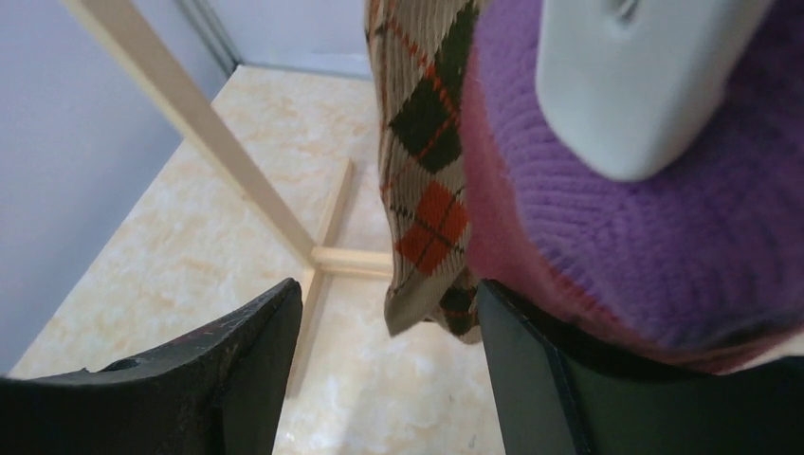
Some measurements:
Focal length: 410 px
<question>If a tool sweeps the wooden pole at pixel (190, 123) leftward in the camera image, does the wooden pole at pixel (190, 123) get closer to the brown argyle sock at pixel (417, 142)?</question>
<answer>no</answer>
<question>After rotating the frame by 180°, which direction from the brown argyle sock at pixel (417, 142), right or left, would you look to find the wooden pole at pixel (190, 123)?</question>
<answer>right</answer>
